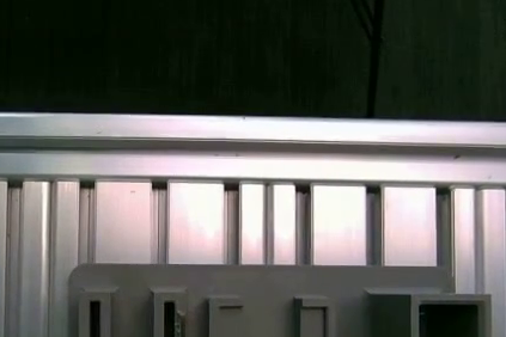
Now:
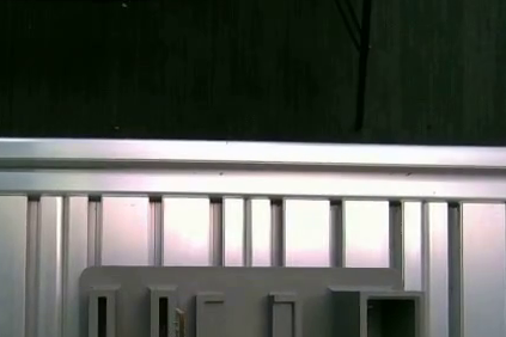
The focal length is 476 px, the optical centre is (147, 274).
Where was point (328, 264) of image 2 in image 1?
[364, 262]
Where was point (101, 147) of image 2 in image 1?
[95, 123]
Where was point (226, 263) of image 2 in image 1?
[243, 261]
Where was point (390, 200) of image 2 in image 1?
[437, 186]
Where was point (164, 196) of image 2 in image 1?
[170, 181]
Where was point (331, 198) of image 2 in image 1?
[368, 184]
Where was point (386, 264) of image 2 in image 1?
[434, 262]
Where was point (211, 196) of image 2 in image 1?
[225, 181]
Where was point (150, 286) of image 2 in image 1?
[153, 288]
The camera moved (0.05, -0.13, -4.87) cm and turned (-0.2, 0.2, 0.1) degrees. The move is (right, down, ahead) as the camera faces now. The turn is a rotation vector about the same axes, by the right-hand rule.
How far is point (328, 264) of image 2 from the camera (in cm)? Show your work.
Match in image 1: (364, 262)
Lens distortion: small
Without the rotation = (364, 262) rotated by (0.2, -0.2, -0.1) degrees = (362, 260)
Shift in x = 362 - 328 = 34 px
Pixels from centre = 362 - 147 = 215 px
Depth = (focal length * move right - pixels from centre * move ahead) / shift = (476 * 0.05 - 215 * (-4.87)) / 34 = (23.8 - (-1047.05)) / 34 = 1070.85 / 34 = 31.5 cm
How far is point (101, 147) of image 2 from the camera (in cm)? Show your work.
Match in image 1: (95, 123)
Lens distortion: small
Without the rotation = (95, 123) rotated by (0.2, -0.2, -0.1) degrees = (93, 121)
Shift in y = 121 - 147 = -26 px
Pixels from centre = 121 - 274 = -153 px
Depth = (focal length * move down - pixels from centre * move ahead) / shift = (476 * (-0.13) - (-153) * (-4.87)) / (-26) = (-61.88 - 745.11) / (-26) = -806.99 / (-26) = 31.0 cm
